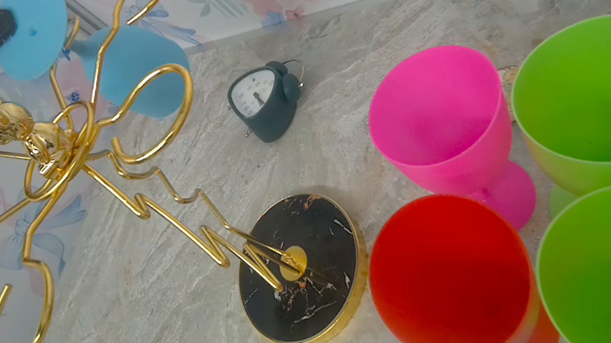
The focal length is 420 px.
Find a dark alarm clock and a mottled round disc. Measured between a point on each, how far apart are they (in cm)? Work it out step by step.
Dark alarm clock: pixel (267, 90), depth ≈ 54.5 cm
Mottled round disc: pixel (304, 225), depth ≈ 46.4 cm
Gap in the image plane ≈ 15.8 cm
Depth gap = 54.5 - 46.4 = 8.1 cm
Total distance = √(gap in the image plane² + depth gap²) = √(15.8² + 8.1²) = 17.8 cm
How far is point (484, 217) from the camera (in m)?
0.23
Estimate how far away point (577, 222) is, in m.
0.21
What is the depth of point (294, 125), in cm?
56.4
